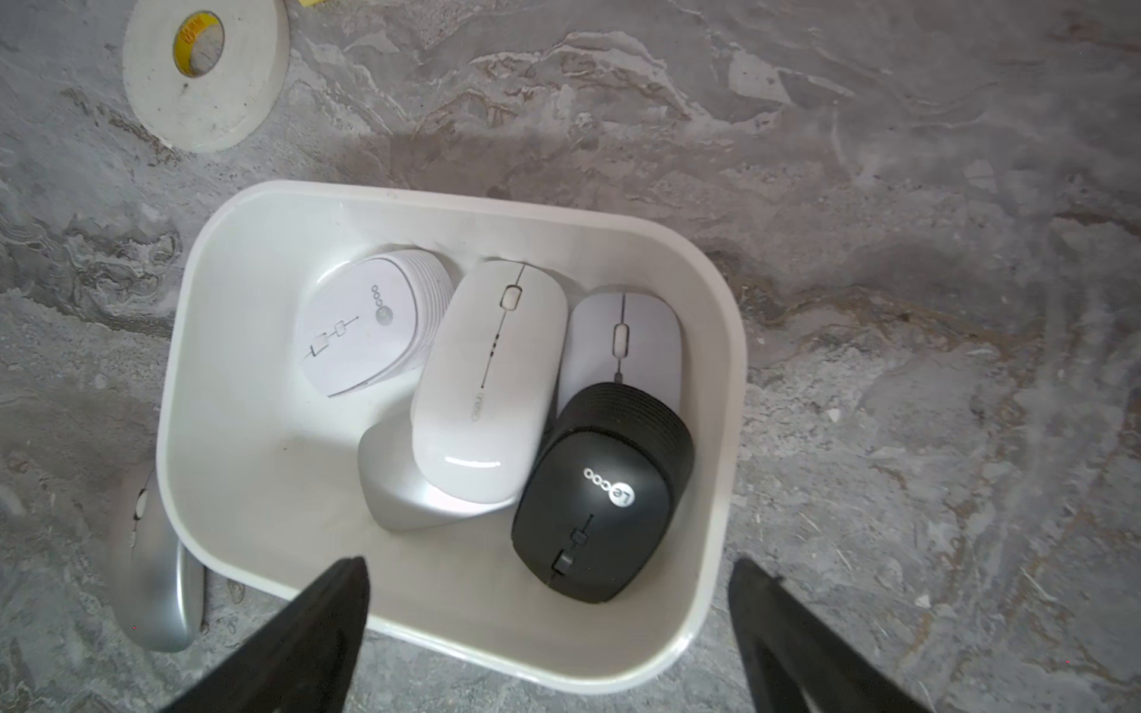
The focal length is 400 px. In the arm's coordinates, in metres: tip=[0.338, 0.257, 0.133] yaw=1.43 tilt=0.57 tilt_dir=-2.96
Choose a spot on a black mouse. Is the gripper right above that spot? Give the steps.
Black mouse: pixel (602, 495)
Going straight down, the gripper lands at: (582, 500)
Error right in the picture ≈ 0.008 m
Error up in the picture ≈ 0.003 m
Picture right, in the arm's axes = (cos(yaw), sin(yaw)) = (cos(1.43), sin(1.43)) = (0.140, 0.990)
Picture up, in the arm's axes = (-sin(yaw), cos(yaw)) = (-0.990, 0.140)
Move = error right × picture right + error up × picture up = 0.008 × (0.140, 0.990) + 0.003 × (-0.990, 0.140) = (-0.002, 0.008) m
Target = tip + move = (0.338, 0.257) + (-0.002, 0.008) = (0.336, 0.265) m
Length of the move = √((-0.002)² + 0.008²) = 0.008 m
Lined up (within 0.02 m)? 0.008 < 0.02, so yes
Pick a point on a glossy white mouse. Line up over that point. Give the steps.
Glossy white mouse: pixel (487, 383)
Going straight down, the gripper lands at: (582, 500)
Error right in the picture ≈ -0.041 m
Error up in the picture ≈ 0.043 m
Picture right, in the arm's axes = (cos(yaw), sin(yaw)) = (cos(1.43), sin(1.43)) = (0.140, 0.990)
Picture up, in the arm's axes = (-sin(yaw), cos(yaw)) = (-0.990, 0.140)
Move = error right × picture right + error up × picture up = -0.041 × (0.140, 0.990) + 0.043 × (-0.990, 0.140) = (-0.048, -0.035) m
Target = tip + move = (0.338, 0.257) + (-0.048, -0.035) = (0.290, 0.222) m
Length of the move = √((-0.048)² + (-0.035)²) = 0.059 m
Lined up before the move (within 0.02 m)? 0.059 ≥ 0.02, so no
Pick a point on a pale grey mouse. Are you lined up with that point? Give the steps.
Pale grey mouse: pixel (622, 334)
Going straight down, the gripper lands at: (582, 500)
Error right in the picture ≈ 0.015 m
Error up in the picture ≈ 0.066 m
Picture right, in the arm's axes = (cos(yaw), sin(yaw)) = (cos(1.43), sin(1.43)) = (0.140, 0.990)
Picture up, in the arm's axes = (-sin(yaw), cos(yaw)) = (-0.990, 0.140)
Move = error right × picture right + error up × picture up = 0.015 × (0.140, 0.990) + 0.066 × (-0.990, 0.140) = (-0.063, 0.024) m
Target = tip + move = (0.338, 0.257) + (-0.063, 0.024) = (0.275, 0.281) m
Length of the move = √((-0.063)² + 0.024²) = 0.067 m
Lined up (within 0.02 m)? 0.067 ≥ 0.02, so no
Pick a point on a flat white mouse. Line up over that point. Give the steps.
Flat white mouse: pixel (365, 322)
Going straight down, the gripper lands at: (582, 500)
Error right in the picture ≈ -0.116 m
Error up in the picture ≈ 0.072 m
Picture right, in the arm's axes = (cos(yaw), sin(yaw)) = (cos(1.43), sin(1.43)) = (0.140, 0.990)
Picture up, in the arm's axes = (-sin(yaw), cos(yaw)) = (-0.990, 0.140)
Move = error right × picture right + error up × picture up = -0.116 × (0.140, 0.990) + 0.072 × (-0.990, 0.140) = (-0.088, -0.105) m
Target = tip + move = (0.338, 0.257) + (-0.088, -0.105) = (0.250, 0.152) m
Length of the move = √((-0.088)² + (-0.105)²) = 0.137 m
Lined up before the move (within 0.02 m)? 0.137 ≥ 0.02, so no
